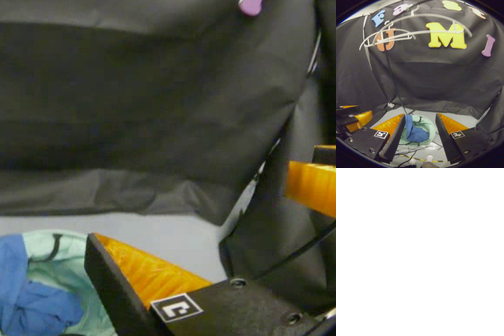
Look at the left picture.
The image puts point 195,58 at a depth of 0.745 m.
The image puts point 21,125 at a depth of 0.708 m.
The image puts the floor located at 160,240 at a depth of 1.105 m.
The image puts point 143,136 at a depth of 0.903 m.
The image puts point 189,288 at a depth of 0.117 m.
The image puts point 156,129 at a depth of 0.895 m.
